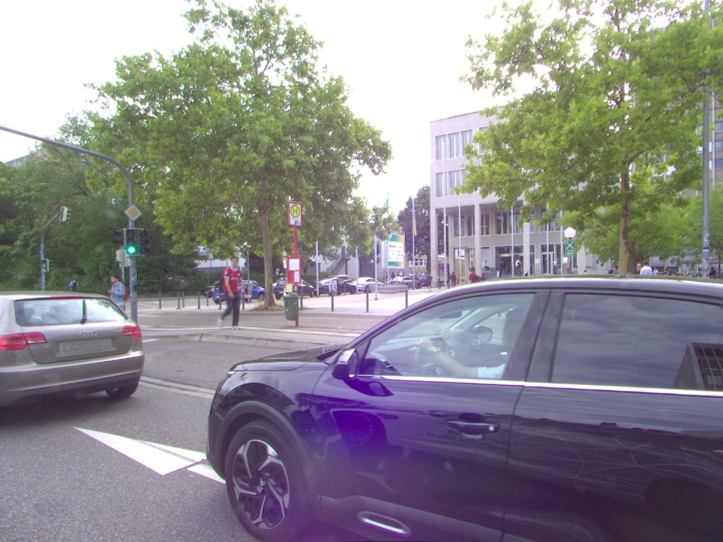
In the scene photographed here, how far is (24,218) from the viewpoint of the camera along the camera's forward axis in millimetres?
43031

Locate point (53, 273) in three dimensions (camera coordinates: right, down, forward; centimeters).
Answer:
(-2603, 18, 3913)

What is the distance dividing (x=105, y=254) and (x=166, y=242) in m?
5.70

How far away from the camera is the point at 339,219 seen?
1784 cm

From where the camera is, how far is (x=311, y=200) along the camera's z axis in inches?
684

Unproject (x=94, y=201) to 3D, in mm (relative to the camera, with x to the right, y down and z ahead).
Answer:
(-23495, -5913, 40602)

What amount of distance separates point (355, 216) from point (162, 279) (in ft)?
97.3

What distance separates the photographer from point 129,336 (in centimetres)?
578

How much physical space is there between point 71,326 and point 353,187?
14.6 m

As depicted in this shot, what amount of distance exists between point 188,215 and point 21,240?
101 ft

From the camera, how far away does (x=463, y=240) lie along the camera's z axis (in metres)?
56.1

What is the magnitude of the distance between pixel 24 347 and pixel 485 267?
49.8 metres

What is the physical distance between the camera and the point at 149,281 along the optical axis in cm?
4100

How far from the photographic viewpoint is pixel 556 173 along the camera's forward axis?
9.38 metres

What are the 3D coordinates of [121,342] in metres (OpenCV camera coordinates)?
(-2.94, 0.85, 5.61)

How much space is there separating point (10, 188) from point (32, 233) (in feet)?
16.0

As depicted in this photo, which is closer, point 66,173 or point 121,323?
point 121,323

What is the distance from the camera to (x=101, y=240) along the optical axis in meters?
42.4

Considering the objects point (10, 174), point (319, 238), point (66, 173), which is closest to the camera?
point (319, 238)

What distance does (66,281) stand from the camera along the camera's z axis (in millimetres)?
39081

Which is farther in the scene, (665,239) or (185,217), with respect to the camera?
(185,217)

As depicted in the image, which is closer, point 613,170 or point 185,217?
point 613,170

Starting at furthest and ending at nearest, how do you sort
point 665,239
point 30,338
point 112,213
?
point 112,213
point 665,239
point 30,338
